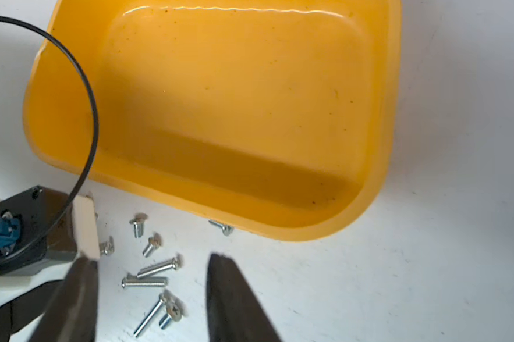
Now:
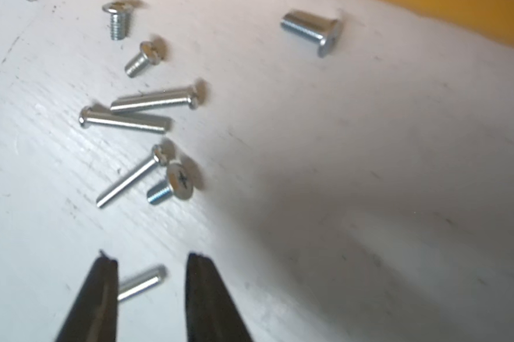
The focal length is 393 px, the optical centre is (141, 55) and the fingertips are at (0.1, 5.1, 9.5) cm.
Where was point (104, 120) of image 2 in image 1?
[134, 283]
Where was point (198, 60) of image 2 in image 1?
[176, 243]
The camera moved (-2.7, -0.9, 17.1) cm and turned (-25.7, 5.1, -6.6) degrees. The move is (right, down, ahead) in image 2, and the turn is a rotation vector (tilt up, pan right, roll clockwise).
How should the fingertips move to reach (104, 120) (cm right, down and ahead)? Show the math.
Match in image 1: (134, 283)
Lens distortion: small, but non-square pixels can throw off triangulation
Depth ≈ 14.2 cm
Right of the camera ≈ -1.3 cm
Down from the camera ≈ 2.2 cm
Offset = (right, down, depth) − fingertips = (-1.3, 2.2, 14.2) − (0.1, 5.1, 9.5) = (-1.4, -2.9, 4.7) cm
Would closing now pinch that exact spot? no
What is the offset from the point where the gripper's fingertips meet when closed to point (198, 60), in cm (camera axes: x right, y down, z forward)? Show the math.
Match in image 1: (176, 243)
Lens distortion: small
With the camera's turn undone = (176, 243) rotated by (25.7, -5.1, 6.6) degrees = (129, 55)
Disparity in x = 129 − 198 = -69 px
Pixels from centre = 129 − 141 = -12 px
Depth = (focal length × move right − pixels from centre × move ahead) ÷ disparity = (393 × (-2.7) − (-12) × 17.1) ÷ (-69) = (-1061.1 − (-205.2)) ÷ (-69) = -855.9 ÷ (-69) = 12.4 cm
Right of the camera = (x − centre x) × depth ÷ focal length = (198 − 141) × 12.4 ÷ 393 = 1.8 cm
Down from the camera = (y − centre y) × depth ÷ focal length = (60 − 55) × 12.4 ÷ 393 = 0.2 cm
Offset = (right, down, depth) − fingertips = (1.8, 0.2, 12.4) − (0.1, 5.1, 9.5) = (1.7, -4.9, 2.9) cm
Would closing now pinch that exact spot? no
